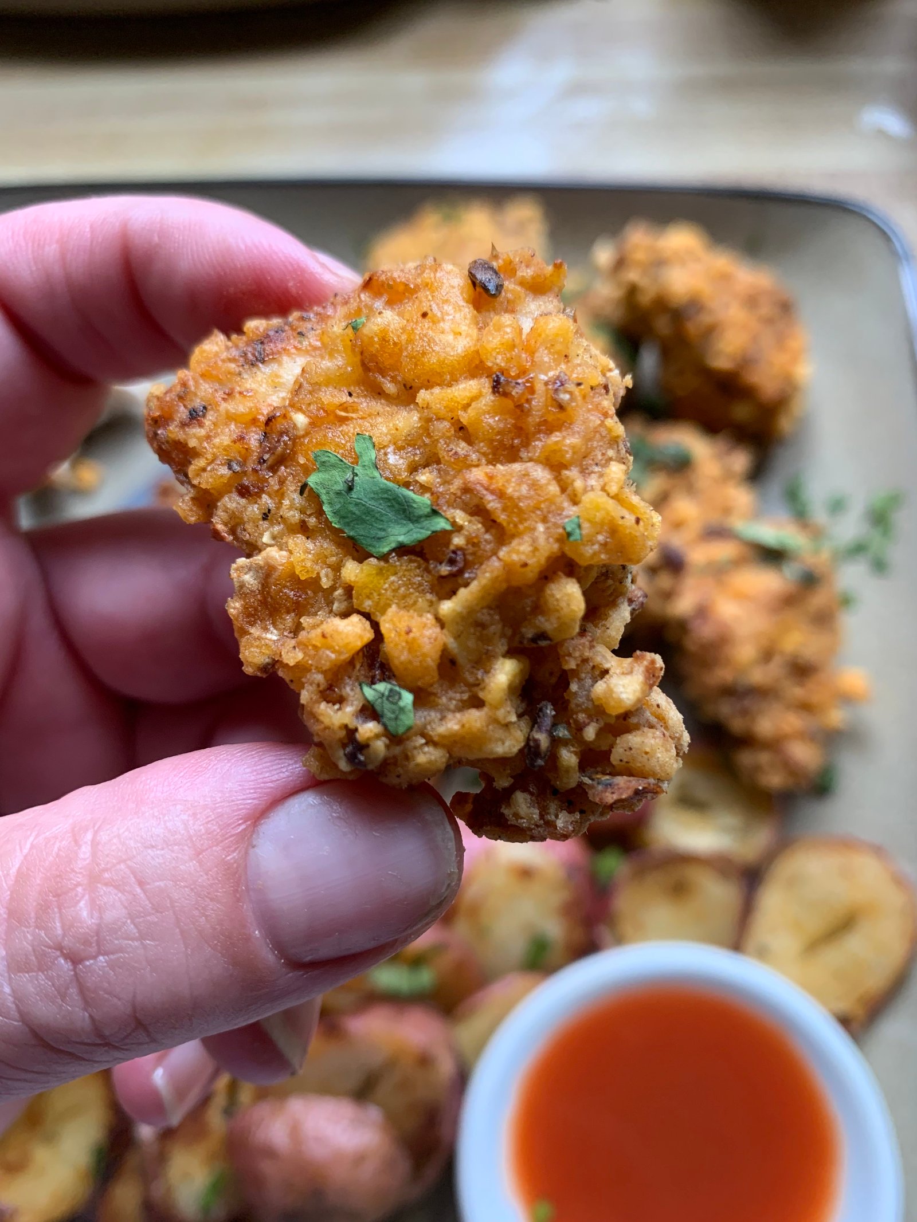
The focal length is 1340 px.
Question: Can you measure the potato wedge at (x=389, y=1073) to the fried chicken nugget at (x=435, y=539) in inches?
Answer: 4in

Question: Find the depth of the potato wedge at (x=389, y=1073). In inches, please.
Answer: 7in

